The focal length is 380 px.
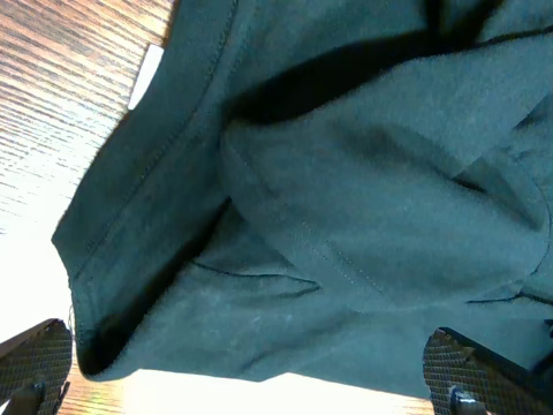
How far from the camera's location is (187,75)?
0.138 m

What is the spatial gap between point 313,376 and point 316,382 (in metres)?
0.012

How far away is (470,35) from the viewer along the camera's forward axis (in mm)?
141

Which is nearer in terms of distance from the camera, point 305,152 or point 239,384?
point 305,152

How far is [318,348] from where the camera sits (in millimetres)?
232

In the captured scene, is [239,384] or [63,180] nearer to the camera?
[63,180]

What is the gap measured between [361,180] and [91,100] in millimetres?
108

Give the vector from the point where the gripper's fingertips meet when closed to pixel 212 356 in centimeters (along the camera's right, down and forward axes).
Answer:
(-3.0, 5.3, 12.1)

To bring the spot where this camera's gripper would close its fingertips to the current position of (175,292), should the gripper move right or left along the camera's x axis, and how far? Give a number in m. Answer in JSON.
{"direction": "left", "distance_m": 0.040}

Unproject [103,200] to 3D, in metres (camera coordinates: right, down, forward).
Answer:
(-0.076, -0.003, 0.158)

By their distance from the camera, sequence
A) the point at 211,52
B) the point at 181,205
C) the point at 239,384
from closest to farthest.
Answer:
the point at 211,52, the point at 181,205, the point at 239,384

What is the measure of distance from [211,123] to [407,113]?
7.5cm

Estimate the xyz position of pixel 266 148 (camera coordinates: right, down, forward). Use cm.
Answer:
(-0.4, -2.3, 14.6)

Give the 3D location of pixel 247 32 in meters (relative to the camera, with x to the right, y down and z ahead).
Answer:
(-0.011, -0.062, 0.133)

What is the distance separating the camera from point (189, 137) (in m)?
0.147

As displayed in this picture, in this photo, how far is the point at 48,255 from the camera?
169 millimetres

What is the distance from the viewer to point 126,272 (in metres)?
0.173

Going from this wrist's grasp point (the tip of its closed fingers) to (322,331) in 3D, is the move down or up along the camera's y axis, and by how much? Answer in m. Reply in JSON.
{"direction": "down", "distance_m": 0.040}

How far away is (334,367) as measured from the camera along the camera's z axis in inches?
9.92

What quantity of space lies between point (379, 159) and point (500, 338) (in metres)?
0.196

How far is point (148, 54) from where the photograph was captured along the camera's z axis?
133 millimetres

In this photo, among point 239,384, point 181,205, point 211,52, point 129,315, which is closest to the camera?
point 211,52

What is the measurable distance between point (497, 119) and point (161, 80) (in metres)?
0.130

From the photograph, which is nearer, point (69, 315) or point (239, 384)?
point (69, 315)

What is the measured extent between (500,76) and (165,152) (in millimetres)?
130

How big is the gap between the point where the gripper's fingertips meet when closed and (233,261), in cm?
7.6

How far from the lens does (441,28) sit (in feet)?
0.464
